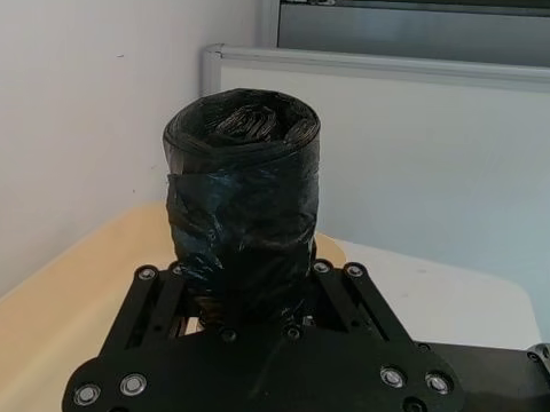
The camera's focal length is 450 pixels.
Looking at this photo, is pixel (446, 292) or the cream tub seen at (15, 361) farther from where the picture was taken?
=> Pixel (446, 292)
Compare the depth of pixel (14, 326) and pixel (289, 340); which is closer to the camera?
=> Pixel (289, 340)
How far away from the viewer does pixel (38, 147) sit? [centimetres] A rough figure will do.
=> 42 cm
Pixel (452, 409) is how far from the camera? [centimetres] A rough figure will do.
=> 11 cm
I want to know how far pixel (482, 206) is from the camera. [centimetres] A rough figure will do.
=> 75 cm
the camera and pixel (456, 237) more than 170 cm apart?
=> No
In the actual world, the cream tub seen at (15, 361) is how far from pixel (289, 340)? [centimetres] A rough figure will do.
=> 37 cm
